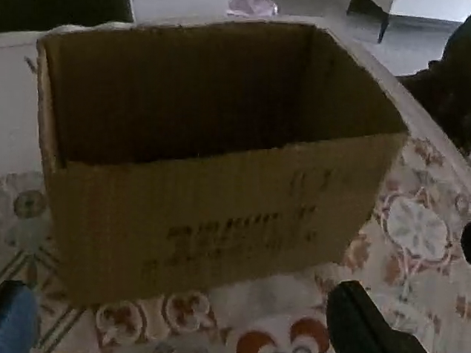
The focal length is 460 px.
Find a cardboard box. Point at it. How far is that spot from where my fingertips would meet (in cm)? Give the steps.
Where the fingertips would meet: pixel (180, 285), depth ≈ 13.1 cm
Cardboard box: pixel (222, 176), depth ≈ 24.7 cm
Ahead = object depth - fingertip depth = 24.7 - 13.1 = 11.6 cm
Right of the fingertips ≈ 2.2 cm
Down from the fingertips ≈ -3.0 cm
Straight-line distance = sqrt(ahead^2 + right^2 + down^2) = sqrt(11.6^2 + 2.2^2 + (-3.0)^2) = 12.2 cm
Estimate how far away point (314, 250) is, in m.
0.34
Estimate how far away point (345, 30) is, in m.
2.32
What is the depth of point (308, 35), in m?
0.36
